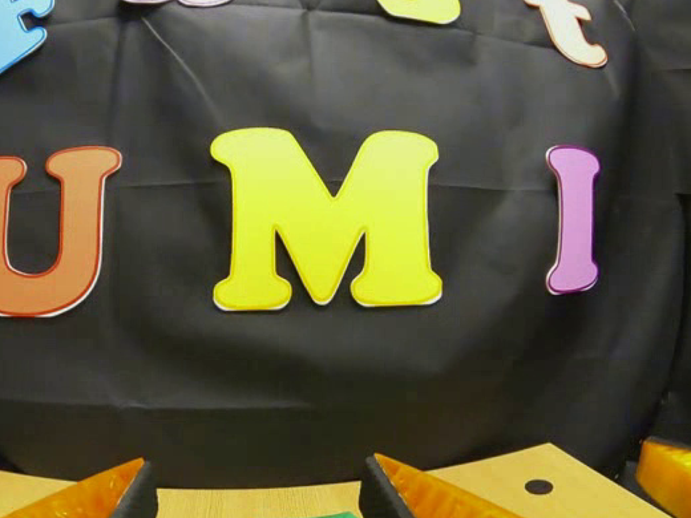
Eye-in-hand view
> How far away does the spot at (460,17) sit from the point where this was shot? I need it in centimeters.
70.5 centimeters
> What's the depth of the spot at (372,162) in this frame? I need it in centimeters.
64.1 centimeters
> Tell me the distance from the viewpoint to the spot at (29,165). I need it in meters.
0.525 meters
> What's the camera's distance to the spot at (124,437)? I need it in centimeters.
52.8 centimeters
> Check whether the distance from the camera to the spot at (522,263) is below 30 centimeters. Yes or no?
no
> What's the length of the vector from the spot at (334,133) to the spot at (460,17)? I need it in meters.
0.426 meters
